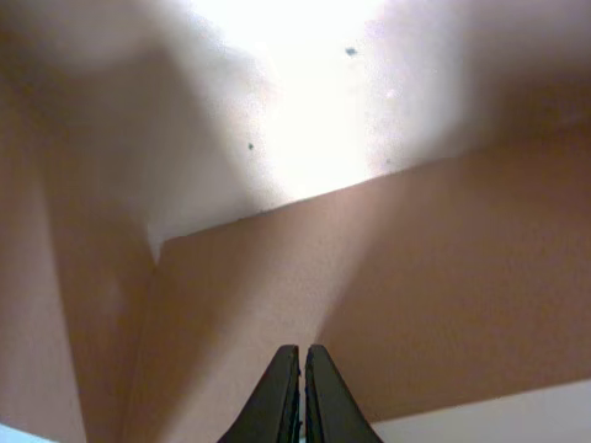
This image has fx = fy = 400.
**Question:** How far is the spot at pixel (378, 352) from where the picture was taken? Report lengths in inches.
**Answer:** Maybe 3.8 inches.

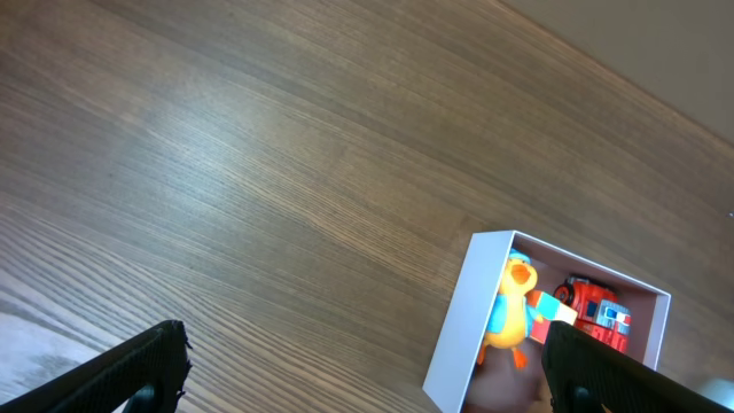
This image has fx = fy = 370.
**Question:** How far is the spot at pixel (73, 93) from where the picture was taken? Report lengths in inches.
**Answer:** Maybe 15.6 inches.

